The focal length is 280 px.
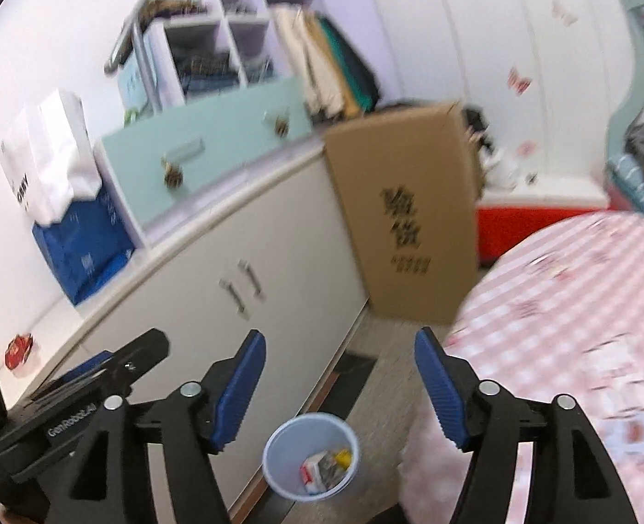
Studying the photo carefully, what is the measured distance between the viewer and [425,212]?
84.1 centimetres

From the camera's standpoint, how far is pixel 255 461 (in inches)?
27.74

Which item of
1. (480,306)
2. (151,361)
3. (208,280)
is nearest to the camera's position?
(151,361)

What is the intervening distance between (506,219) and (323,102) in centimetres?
88.8

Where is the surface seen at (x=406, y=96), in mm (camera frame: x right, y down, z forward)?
(419, -844, 1224)

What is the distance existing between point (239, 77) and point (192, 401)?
3.035 ft

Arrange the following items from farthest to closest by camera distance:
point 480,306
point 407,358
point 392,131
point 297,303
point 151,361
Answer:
point 407,358
point 297,303
point 392,131
point 480,306
point 151,361

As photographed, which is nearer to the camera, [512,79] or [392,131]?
[392,131]

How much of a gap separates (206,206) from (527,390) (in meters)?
0.75

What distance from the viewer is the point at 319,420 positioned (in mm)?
647

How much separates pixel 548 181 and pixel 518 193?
24.1 cm

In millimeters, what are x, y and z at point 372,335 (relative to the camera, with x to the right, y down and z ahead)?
(211, 311, 1164)

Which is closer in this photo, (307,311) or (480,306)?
(480,306)

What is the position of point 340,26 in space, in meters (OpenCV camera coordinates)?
(0.069, -1.176, 1.054)

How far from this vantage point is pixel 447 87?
1.09 m

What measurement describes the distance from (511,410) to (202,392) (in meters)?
0.09

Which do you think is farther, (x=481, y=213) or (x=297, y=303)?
(x=481, y=213)

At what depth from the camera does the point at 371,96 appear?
991 millimetres

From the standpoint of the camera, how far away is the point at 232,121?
2.348 feet

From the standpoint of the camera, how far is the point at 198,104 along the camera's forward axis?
617 millimetres

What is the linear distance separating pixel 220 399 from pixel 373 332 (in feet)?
3.80

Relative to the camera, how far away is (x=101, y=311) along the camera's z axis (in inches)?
15.54

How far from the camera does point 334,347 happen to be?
3.422ft
